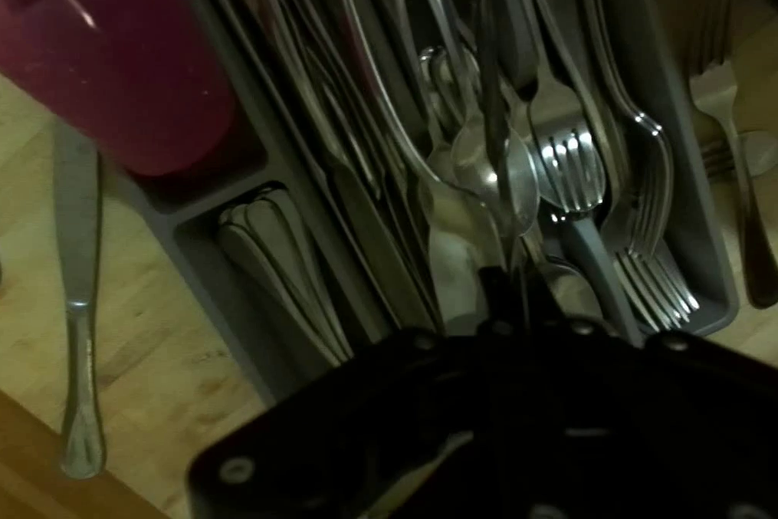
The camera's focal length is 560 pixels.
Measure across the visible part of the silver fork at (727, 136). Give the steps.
True size ≈ 18.2 cm
Edge pixels: (703, 15), (761, 307)
Apparent size = √((761 - 703)² + (307 - 15)²) = 298 px
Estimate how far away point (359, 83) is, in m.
0.276
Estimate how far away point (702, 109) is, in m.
0.311
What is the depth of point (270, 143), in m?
0.257
